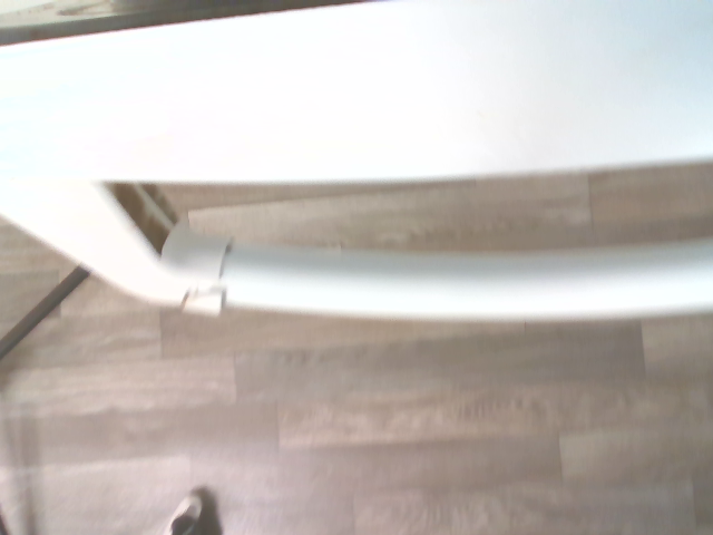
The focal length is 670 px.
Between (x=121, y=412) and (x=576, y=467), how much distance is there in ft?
2.265

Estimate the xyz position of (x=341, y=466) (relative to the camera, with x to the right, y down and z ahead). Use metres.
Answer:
(-0.025, 0.311, 1.025)

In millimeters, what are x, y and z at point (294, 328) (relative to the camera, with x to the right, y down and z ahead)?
(-97, 103, 1035)

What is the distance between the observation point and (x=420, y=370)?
102.2 cm

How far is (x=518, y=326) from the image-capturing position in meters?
1.016

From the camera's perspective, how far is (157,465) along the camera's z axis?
1044mm

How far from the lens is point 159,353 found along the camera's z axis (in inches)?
41.22

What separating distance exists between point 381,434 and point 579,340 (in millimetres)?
327

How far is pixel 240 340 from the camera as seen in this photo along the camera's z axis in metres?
1.039

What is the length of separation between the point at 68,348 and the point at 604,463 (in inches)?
32.60

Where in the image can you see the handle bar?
(447, 280)

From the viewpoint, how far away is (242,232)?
97.3 cm

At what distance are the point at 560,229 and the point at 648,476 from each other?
1.276 feet

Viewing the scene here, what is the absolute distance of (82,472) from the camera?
105.3 cm

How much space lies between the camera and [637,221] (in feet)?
3.109
